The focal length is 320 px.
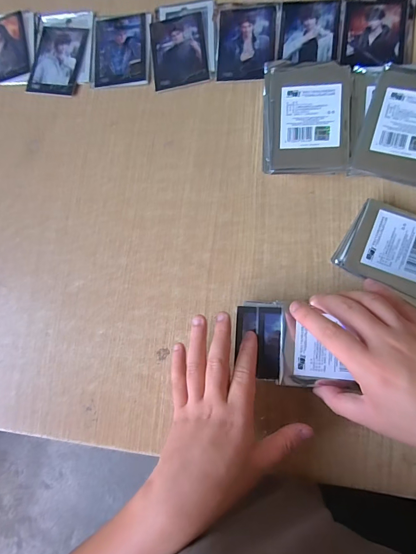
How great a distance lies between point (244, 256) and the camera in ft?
1.199

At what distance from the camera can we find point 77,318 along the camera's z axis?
37.8cm

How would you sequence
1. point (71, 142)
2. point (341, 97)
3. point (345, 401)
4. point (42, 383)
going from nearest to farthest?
point (345, 401), point (341, 97), point (42, 383), point (71, 142)

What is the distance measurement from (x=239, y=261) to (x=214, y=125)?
0.566 feet

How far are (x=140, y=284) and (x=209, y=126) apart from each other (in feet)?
0.691

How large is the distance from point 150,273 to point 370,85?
31.5 cm

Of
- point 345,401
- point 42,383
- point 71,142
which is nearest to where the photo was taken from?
point 345,401

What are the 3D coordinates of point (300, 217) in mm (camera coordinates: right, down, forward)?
(105, -67, 364)

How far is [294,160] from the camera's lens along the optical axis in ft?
1.142

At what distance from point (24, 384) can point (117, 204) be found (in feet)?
0.798

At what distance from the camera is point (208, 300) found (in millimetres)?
362

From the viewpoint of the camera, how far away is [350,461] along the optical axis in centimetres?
31.8

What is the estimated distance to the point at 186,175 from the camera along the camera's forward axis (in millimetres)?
388

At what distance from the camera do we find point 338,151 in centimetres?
34.2

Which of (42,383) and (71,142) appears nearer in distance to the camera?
(42,383)

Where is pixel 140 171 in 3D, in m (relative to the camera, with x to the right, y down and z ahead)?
(-0.084, -0.130, 0.397)

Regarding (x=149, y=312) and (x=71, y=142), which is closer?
(x=149, y=312)

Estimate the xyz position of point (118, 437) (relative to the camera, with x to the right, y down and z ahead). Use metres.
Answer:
(-0.100, 0.180, 0.351)

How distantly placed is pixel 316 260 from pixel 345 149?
0.119 meters

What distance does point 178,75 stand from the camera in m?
0.407

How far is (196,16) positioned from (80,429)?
20.71 inches

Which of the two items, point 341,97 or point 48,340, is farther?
point 48,340

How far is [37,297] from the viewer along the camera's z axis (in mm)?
388
